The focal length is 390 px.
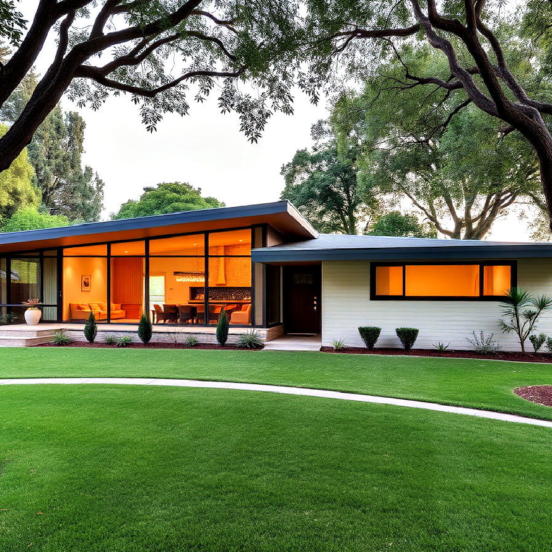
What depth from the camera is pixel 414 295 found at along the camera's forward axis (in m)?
10.7

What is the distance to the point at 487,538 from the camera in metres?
2.48

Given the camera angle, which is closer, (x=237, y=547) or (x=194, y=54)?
(x=237, y=547)

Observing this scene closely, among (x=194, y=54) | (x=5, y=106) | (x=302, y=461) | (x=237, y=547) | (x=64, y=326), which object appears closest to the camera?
(x=237, y=547)

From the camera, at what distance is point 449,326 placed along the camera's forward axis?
34.3 feet

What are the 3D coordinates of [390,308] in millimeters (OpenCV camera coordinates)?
(3135, 885, 10813)

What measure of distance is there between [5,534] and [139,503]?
83 cm

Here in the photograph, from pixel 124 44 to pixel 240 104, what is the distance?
2321 millimetres

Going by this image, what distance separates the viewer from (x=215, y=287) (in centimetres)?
1268

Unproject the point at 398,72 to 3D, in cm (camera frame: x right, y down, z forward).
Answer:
(289, -478, 935)

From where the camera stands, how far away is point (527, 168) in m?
16.1

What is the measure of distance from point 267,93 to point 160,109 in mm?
1879

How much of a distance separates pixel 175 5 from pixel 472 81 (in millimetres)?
4929

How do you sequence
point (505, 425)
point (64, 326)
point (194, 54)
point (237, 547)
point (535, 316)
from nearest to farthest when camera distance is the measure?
1. point (237, 547)
2. point (505, 425)
3. point (194, 54)
4. point (535, 316)
5. point (64, 326)

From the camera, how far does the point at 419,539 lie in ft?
8.07

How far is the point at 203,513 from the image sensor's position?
9.01 feet

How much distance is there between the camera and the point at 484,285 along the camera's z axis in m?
10.3

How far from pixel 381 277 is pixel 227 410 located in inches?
280

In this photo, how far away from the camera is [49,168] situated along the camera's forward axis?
1396 inches

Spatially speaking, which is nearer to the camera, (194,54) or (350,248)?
(194,54)

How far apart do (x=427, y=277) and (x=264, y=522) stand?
9363 mm

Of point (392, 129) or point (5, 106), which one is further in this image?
point (5, 106)

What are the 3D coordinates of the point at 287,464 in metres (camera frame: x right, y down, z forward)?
(0.10, 1.70, 3.54)
